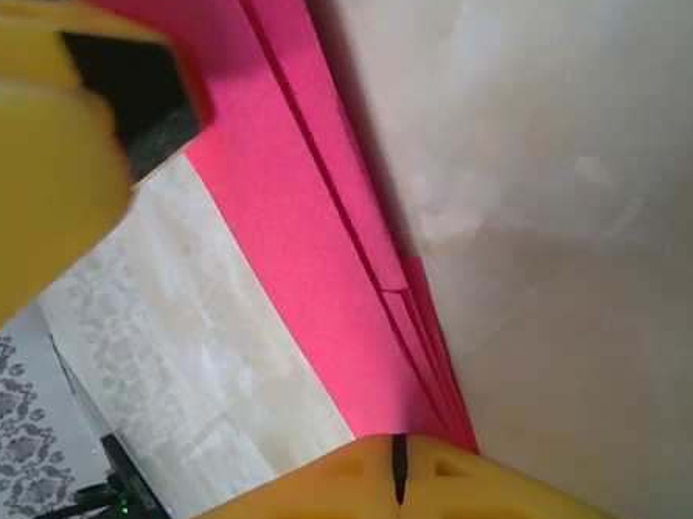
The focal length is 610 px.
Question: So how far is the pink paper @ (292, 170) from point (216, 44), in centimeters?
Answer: I get 2cm.

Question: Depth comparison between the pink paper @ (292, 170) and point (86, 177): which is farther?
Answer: The pink paper @ (292, 170), by depth.

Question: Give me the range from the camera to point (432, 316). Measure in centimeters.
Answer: Estimated at 8cm.

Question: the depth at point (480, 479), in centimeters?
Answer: I'd say 8cm.

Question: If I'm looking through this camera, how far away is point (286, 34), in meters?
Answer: Roughly 0.08m from the viewpoint.

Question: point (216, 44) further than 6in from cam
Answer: no

